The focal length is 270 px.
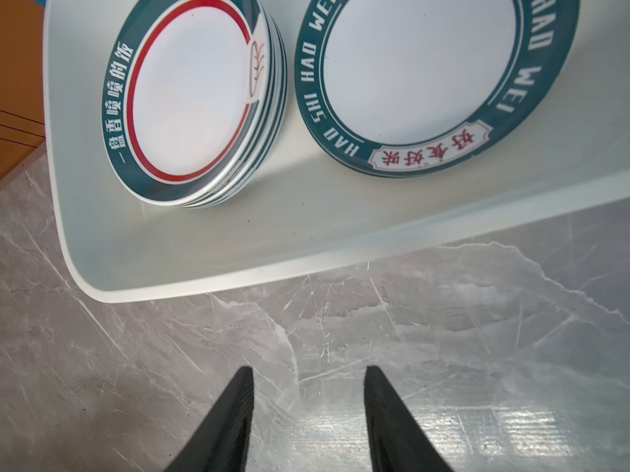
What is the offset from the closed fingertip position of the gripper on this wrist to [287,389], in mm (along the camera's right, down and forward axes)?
(-23, 86, 155)

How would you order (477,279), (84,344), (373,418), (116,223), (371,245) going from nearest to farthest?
(373,418) < (371,245) < (477,279) < (116,223) < (84,344)

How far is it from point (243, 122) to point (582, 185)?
0.673ft

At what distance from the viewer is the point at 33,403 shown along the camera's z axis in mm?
419

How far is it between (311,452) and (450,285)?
0.603 feet

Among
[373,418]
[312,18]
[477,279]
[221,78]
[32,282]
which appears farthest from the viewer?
[32,282]

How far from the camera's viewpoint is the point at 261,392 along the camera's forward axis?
26.1cm

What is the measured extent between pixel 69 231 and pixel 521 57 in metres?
0.376

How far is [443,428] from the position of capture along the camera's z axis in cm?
20.2

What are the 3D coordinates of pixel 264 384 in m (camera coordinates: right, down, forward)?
(-0.049, 0.134, 0.259)

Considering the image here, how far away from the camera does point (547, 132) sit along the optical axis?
17.6 cm

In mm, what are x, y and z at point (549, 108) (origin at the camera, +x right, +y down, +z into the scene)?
(153, -78, 175)

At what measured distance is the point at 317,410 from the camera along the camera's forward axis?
23.9cm

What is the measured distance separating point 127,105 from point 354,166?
9.72 inches

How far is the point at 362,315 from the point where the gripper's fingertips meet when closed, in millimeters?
136

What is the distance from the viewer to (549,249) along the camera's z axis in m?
0.178

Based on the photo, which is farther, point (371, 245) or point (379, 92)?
point (379, 92)

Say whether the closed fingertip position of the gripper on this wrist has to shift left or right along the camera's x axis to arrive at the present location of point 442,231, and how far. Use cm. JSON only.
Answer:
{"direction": "right", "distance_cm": 6.0}

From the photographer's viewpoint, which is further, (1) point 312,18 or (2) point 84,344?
(2) point 84,344

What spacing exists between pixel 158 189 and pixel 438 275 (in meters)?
0.250

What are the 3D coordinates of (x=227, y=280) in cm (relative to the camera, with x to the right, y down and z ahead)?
(-5.4, 2.6, 16.2)

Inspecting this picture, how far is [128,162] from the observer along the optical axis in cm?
25.8

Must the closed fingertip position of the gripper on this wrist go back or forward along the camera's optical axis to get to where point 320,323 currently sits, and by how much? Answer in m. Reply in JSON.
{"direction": "forward", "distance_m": 0.142}

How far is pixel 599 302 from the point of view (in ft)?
0.557

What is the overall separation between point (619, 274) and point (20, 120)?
72.1cm

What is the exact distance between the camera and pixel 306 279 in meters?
0.243

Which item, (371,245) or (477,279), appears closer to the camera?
(371,245)
